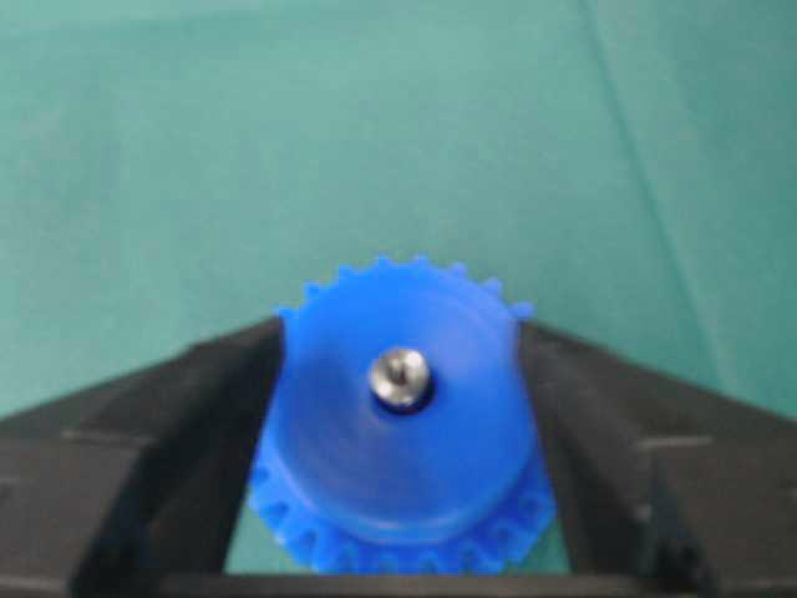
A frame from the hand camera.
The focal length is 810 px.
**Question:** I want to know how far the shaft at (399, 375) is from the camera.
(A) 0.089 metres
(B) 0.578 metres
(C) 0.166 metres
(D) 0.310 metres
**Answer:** C

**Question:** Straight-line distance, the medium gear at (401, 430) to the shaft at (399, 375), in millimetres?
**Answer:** 11 millimetres

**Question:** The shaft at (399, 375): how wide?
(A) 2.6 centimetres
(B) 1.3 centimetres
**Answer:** B

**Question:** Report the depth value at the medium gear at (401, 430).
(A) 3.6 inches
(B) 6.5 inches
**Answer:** B

